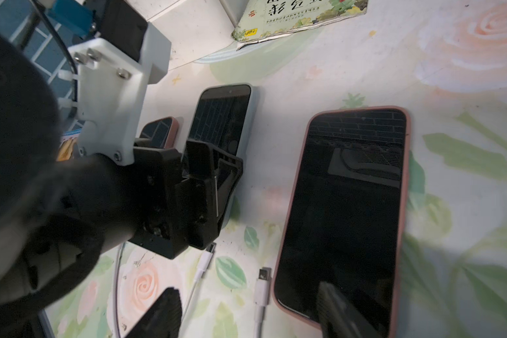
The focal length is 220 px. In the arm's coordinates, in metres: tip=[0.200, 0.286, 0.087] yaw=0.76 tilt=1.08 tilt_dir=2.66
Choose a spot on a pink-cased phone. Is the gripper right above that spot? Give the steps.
Pink-cased phone: pixel (302, 318)
Where the gripper would land: (297, 299)
Gap right in the picture ≈ 0.002 m
Gap up in the picture ≈ -0.010 m
Picture right, in the arm's axes = (cos(yaw), sin(yaw)) = (cos(0.76), sin(0.76)) = (0.725, 0.689)
Picture up, in the arm's axes = (-sin(yaw), cos(yaw)) = (-0.689, 0.725)
Move = gap right × picture right + gap up × picture up = 0.002 × (0.725, 0.689) + (-0.010) × (-0.689, 0.725) = (0.008, -0.006) m
New position = tip + move = (0.200, 0.286) + (0.008, -0.006) = (0.208, 0.280) m
Length of the move = √(0.008² + (-0.006)²) = 0.010 m
Lined up (within 0.02 m)? 0.010 < 0.02, so yes
